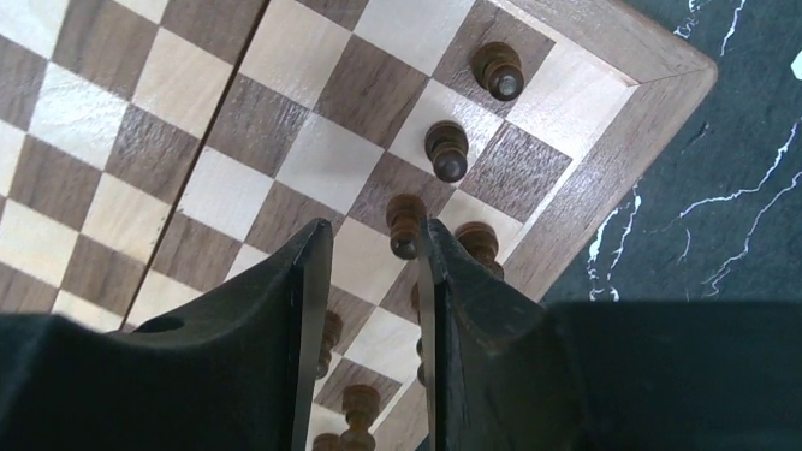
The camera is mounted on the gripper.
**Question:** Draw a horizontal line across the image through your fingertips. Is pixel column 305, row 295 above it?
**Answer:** No.

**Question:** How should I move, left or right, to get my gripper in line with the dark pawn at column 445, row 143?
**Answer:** With the gripper as reference, the dark pawn at column 445, row 143 sits to the right.

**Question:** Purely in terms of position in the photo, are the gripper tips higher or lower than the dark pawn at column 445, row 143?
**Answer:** In the photo, the gripper tips appear lower than the dark pawn at column 445, row 143.

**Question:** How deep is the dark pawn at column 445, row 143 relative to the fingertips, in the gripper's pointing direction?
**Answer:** Ignoring sideways offset, the dark pawn at column 445, row 143 is ahead of the fingertips along the gripper's axis by 0.030m.

